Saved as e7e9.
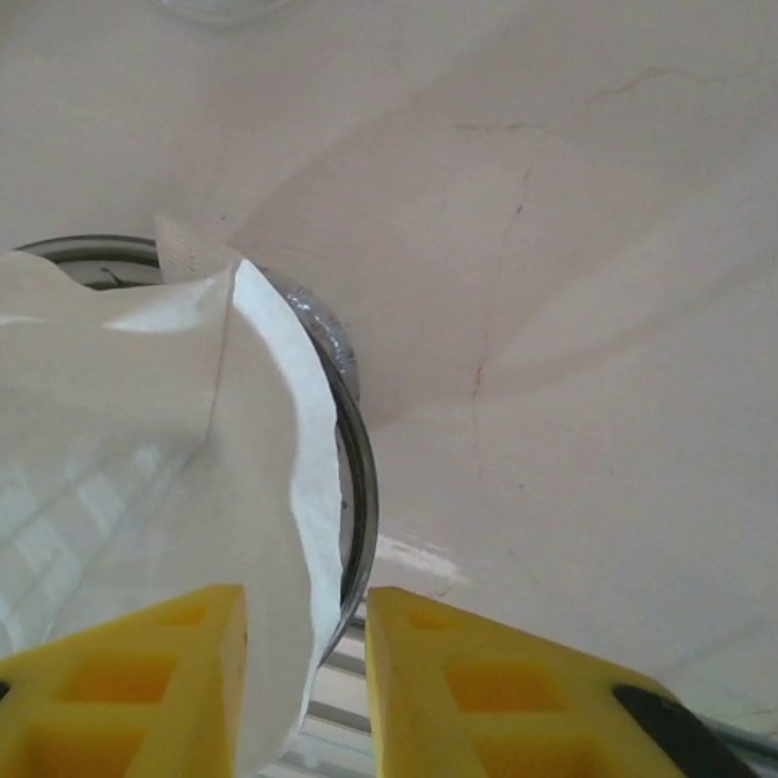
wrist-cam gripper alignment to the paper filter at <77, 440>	left 5 cm and up 0 cm
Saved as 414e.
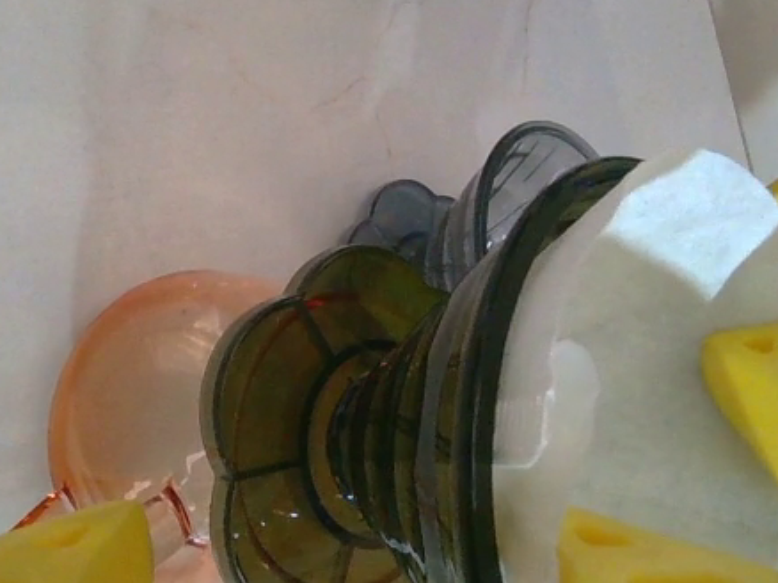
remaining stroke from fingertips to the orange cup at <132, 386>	12 cm
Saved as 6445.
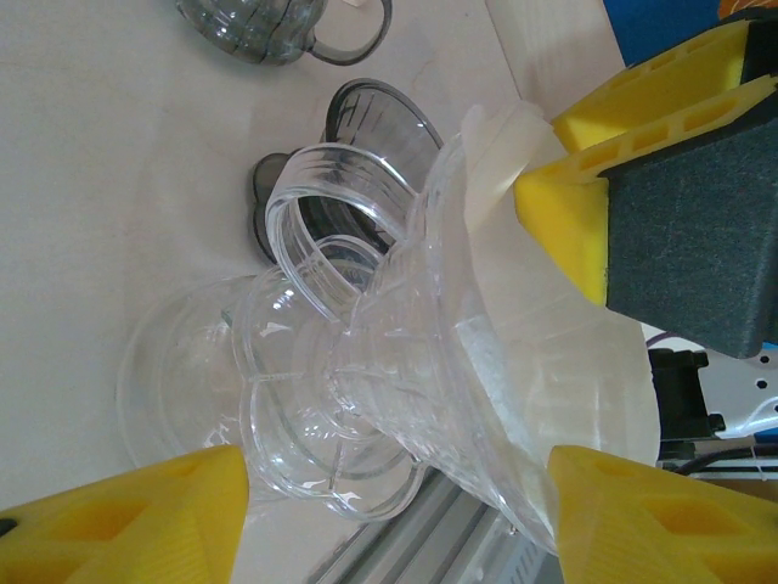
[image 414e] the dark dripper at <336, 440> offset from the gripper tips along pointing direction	6 cm
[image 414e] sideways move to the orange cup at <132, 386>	left 6 cm
